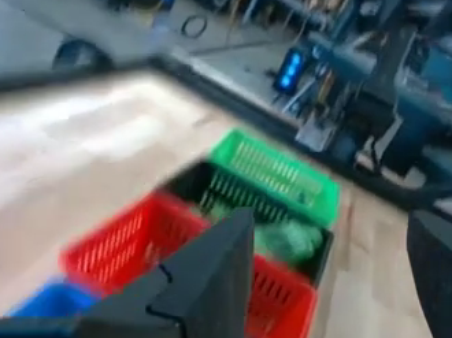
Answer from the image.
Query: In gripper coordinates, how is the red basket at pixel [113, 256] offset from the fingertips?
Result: left 5.3 in, then down 4.7 in, then forward 6.6 in
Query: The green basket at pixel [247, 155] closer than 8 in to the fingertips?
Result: no
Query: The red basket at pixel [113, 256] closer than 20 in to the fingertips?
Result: yes
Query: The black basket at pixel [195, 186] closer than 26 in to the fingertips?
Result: yes
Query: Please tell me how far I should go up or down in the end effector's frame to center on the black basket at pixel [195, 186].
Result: down 5.0 in
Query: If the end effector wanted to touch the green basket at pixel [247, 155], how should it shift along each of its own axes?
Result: left 2.6 in, then down 5.2 in, then forward 16.0 in
